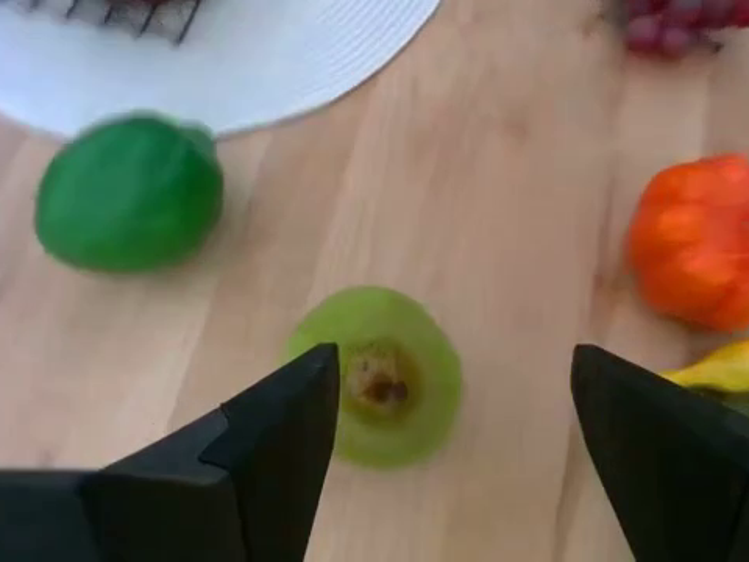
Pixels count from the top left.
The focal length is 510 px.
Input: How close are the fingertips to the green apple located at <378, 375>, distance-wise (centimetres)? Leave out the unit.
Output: 5.4
